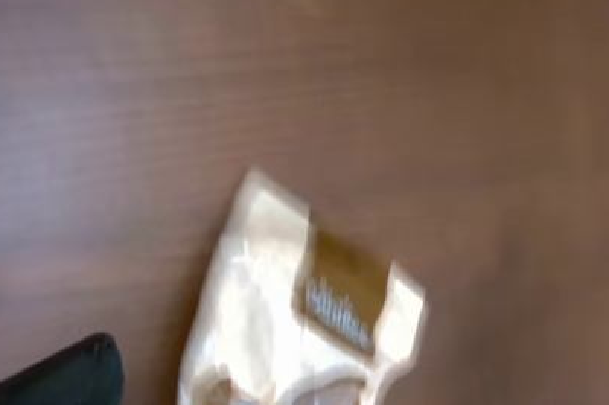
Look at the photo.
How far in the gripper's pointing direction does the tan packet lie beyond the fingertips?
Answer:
0.134 metres.
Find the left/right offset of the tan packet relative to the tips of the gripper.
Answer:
0.038 metres to the left.
